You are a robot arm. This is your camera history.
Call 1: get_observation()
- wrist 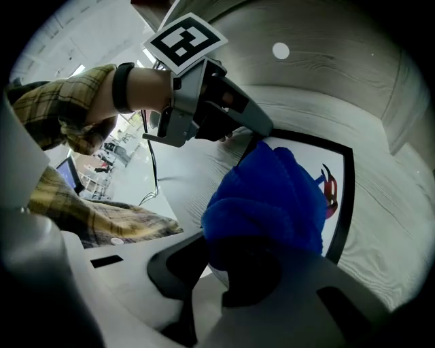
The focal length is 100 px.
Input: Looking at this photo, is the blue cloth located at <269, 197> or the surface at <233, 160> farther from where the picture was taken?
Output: The surface at <233, 160> is further away.
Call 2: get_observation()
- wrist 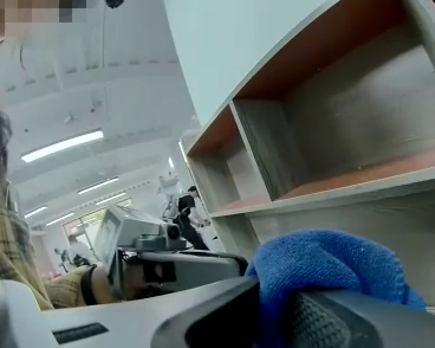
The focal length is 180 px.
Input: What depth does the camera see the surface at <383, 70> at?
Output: Roughly 7.1 in.
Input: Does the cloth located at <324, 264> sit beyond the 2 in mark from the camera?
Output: yep
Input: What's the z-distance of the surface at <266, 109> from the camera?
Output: The camera is 14.0 in from the surface at <266, 109>.
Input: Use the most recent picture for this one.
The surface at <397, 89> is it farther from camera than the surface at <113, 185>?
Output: nope
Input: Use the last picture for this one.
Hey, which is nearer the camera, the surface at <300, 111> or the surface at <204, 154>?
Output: That would be the surface at <300, 111>.
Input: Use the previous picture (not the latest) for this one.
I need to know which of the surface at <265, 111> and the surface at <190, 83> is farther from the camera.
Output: I'd go with the surface at <265, 111>.
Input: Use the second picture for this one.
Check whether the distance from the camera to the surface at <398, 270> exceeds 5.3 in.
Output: nope
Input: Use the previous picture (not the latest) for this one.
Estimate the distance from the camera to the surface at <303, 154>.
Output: It's about 4.6 in away.
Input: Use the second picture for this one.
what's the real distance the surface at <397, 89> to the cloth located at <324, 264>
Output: I get 11.8 in.
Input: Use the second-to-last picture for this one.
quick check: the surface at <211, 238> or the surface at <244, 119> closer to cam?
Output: The surface at <211, 238>, it seems.
